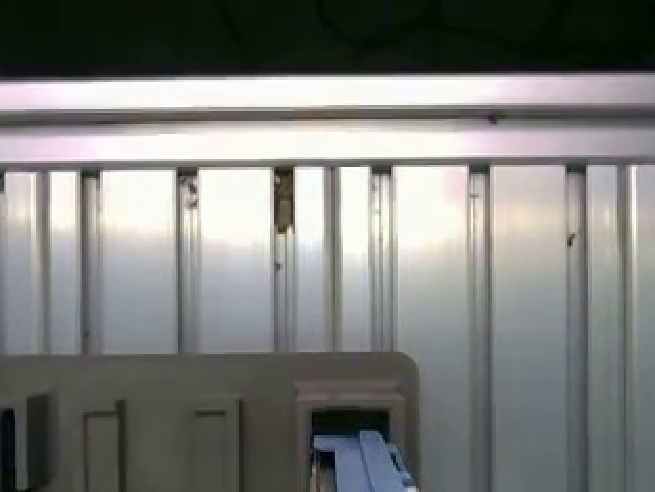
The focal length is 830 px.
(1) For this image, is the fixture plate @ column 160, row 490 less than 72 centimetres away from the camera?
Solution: Yes
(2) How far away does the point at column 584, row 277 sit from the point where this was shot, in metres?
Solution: About 0.344 metres
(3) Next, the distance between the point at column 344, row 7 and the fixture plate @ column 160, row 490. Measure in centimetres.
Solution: About 98.8 centimetres
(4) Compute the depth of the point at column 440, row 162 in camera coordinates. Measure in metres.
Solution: About 0.345 metres
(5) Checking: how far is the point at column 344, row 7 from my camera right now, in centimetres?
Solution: About 120.8 centimetres
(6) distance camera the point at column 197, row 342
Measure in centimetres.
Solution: About 34.0 centimetres
